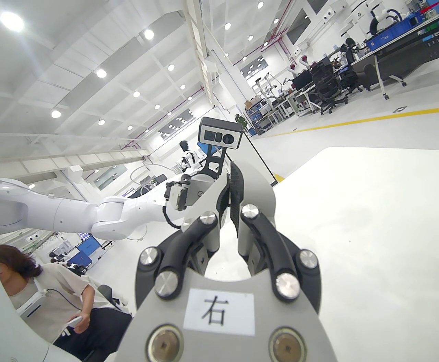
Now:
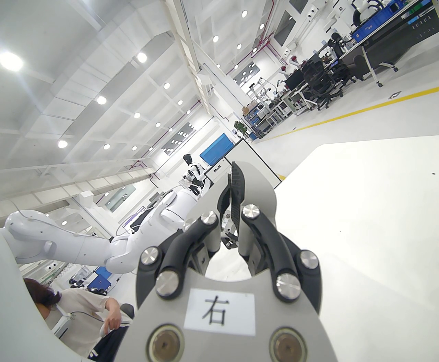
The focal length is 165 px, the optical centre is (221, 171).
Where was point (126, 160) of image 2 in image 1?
[120, 139]
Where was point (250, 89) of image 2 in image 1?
[255, 83]
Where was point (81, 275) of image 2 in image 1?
[62, 249]
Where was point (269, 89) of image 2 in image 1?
[274, 86]
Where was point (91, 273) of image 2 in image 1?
[73, 248]
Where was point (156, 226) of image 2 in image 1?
[145, 209]
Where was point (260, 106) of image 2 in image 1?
[264, 102]
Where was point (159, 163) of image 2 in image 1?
[154, 146]
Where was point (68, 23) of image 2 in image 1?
out of view
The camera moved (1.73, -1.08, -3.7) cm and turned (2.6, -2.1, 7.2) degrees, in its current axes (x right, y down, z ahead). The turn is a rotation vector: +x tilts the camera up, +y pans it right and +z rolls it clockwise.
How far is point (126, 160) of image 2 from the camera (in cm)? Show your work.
Match in image 1: (120, 139)
Lens distortion: small
Corrected for the turn = (120, 139) rotated by (-2.6, 2.1, -7.2) degrees = (126, 159)
Parallax in y = 159 - 160 = -1 px, too small to triangulate
Depth by eye ~ 650.4 cm
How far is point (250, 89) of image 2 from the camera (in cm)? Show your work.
Match in image 1: (255, 83)
Lens distortion: small
Corrected for the turn = (255, 83) rotated by (-2.6, 2.1, -7.2) degrees = (250, 88)
Parallax in y = 88 - 89 = -1 px, too small to triangulate
Depth by eye ~ 643.8 cm
